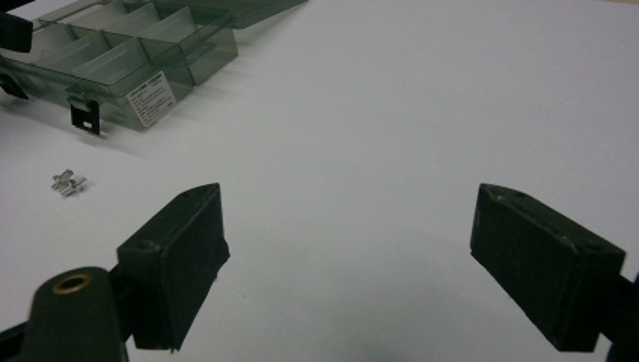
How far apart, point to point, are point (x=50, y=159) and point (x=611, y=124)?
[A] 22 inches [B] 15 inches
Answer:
[B] 15 inches
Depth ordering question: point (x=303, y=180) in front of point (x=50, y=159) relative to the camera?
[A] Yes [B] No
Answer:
[A] Yes
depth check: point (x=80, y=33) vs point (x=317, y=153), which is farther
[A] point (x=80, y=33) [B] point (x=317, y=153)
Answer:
[A] point (x=80, y=33)
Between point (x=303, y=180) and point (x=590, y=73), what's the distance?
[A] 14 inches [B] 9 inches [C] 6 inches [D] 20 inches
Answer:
[B] 9 inches
